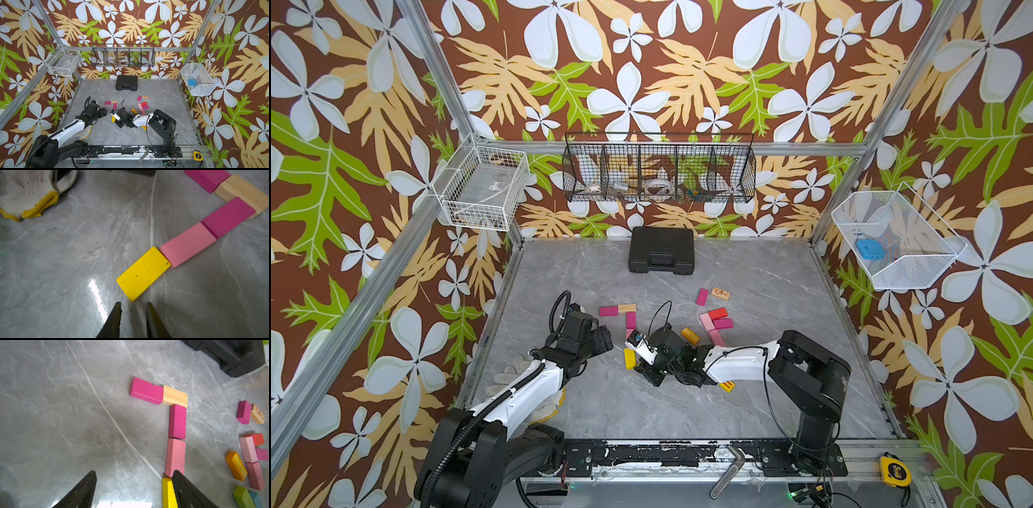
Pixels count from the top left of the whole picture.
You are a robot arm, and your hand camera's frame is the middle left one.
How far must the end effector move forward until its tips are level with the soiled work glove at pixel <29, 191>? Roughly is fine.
13 centimetres
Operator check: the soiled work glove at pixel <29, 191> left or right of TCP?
Left
